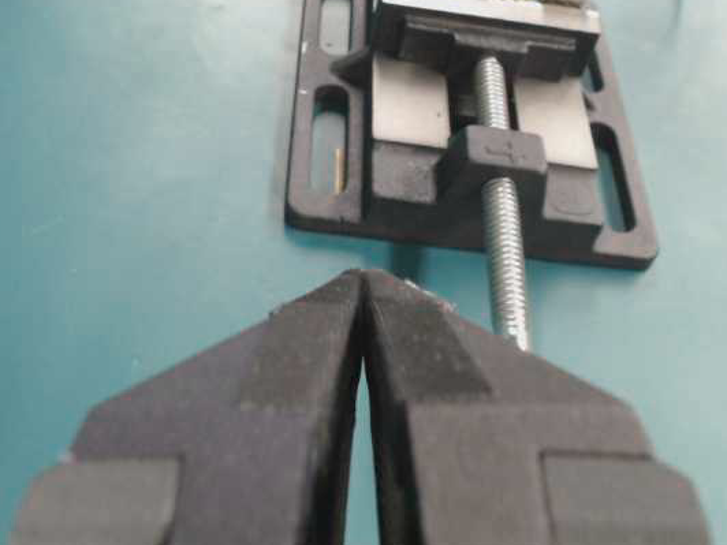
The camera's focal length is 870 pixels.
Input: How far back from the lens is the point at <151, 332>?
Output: 32.4 cm
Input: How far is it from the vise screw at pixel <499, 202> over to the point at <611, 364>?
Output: 8.3 cm
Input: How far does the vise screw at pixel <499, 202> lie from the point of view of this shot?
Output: 33.7 cm
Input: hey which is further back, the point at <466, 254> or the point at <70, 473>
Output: the point at <466, 254>
